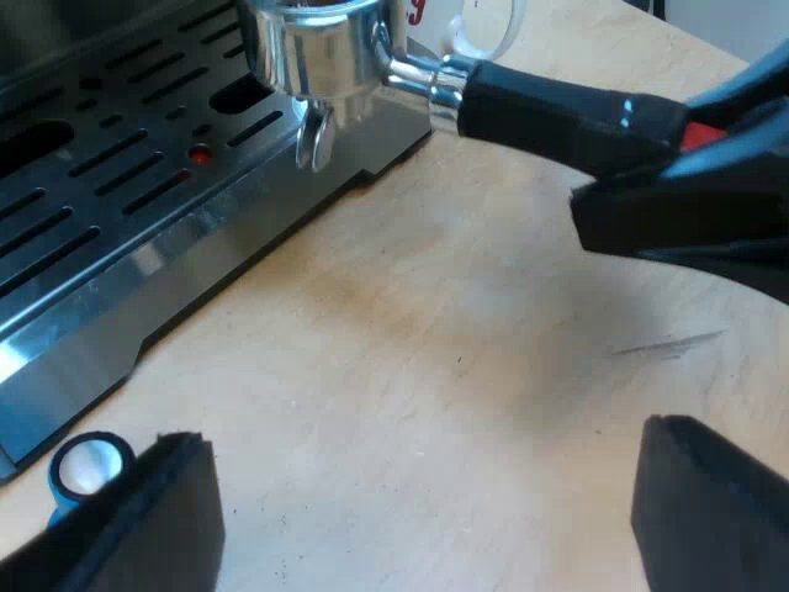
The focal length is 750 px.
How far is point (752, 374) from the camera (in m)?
0.39
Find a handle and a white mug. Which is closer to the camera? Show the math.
Handle: pixel (598, 132), depth: about 23.2 cm
White mug: pixel (434, 21), depth: about 48.0 cm
Compare the depths: 23.2 < 48.0
Closer to the camera: handle
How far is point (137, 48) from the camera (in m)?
0.38
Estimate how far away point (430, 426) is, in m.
0.34
